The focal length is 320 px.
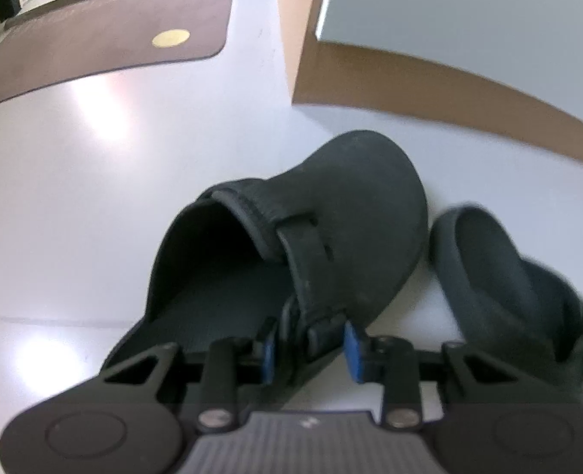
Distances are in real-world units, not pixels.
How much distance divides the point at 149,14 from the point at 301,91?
38.4 centimetres

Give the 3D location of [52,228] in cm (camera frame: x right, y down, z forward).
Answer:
(-24.3, -1.2, 25.7)

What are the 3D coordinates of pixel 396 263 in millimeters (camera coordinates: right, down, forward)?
(62, 15, 182)

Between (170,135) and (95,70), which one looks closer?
(170,135)

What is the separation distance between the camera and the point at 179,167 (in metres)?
0.301

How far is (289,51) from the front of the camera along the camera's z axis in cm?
35.7

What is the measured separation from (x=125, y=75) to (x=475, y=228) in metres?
0.465

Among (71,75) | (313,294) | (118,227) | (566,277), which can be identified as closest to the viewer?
(313,294)

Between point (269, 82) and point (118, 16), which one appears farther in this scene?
point (118, 16)

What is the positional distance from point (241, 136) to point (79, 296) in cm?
22.5

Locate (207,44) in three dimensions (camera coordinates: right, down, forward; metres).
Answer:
(-0.127, -0.285, 0.401)

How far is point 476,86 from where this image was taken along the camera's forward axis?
328 millimetres

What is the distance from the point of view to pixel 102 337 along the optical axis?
22.3cm

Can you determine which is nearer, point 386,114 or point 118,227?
point 118,227

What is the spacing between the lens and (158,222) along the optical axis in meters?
0.273

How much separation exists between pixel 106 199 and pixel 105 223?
27mm

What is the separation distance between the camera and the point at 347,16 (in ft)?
0.816

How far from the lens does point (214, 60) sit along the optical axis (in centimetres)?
38.3

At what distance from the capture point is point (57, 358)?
0.682 ft

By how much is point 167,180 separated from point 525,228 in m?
0.421

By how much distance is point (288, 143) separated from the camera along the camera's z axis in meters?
0.328

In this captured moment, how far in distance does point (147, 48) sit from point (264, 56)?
186 mm

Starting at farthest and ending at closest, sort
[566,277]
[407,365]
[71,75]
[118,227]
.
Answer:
[71,75]
[566,277]
[118,227]
[407,365]
